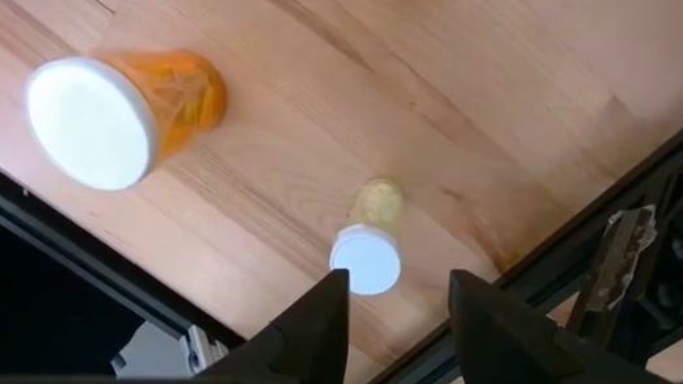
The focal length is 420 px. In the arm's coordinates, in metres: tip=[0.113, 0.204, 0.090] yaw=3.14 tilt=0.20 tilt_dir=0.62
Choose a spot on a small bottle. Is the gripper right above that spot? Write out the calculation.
Small bottle: at (366, 258)
Going straight down, the gripper lands at: (422, 157)
Gap right in the image ≈ -0.016 m
Gap up in the image ≈ -0.016 m
Image right, in the arm's axes = (cos(yaw), sin(yaw)) = (cos(3.14), sin(3.14)) = (-1.000, 0.002)
Image up, in the arm's axes = (-sin(yaw), cos(yaw)) = (-0.002, -1.000)
Move = gap right * image right + gap up * image up = -0.016 * (-1.000, 0.002) + (-0.016) * (-0.002, -1.000) = (0.016, 0.016) m
Target = tip + move = (0.113, 0.204) + (0.016, 0.016) = (0.129, 0.220) m
Length of the move = sqrt(0.016^2 + 0.016^2) = 0.023 m
Lined up (within 0.02 m)? 0.023 >= 0.02, so no
